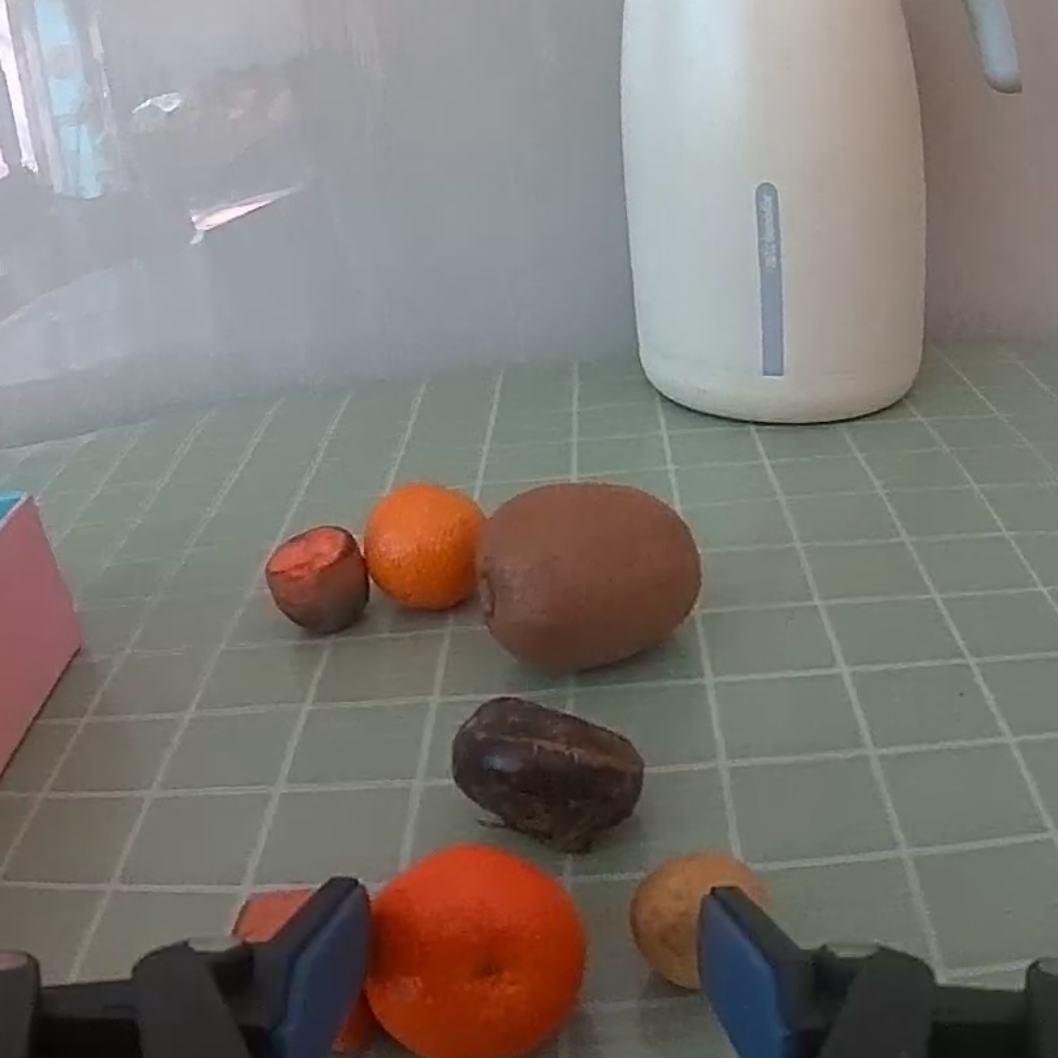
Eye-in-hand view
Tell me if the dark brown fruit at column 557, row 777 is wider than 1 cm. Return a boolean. True
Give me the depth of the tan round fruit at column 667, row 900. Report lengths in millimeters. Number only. 167
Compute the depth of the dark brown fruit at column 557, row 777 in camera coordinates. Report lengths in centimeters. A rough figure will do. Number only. 19
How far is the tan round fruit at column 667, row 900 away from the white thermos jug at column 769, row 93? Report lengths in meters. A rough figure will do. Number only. 0.30
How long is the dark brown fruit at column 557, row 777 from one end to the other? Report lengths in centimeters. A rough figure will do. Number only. 4
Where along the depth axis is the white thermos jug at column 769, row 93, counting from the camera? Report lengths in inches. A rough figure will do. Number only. 12
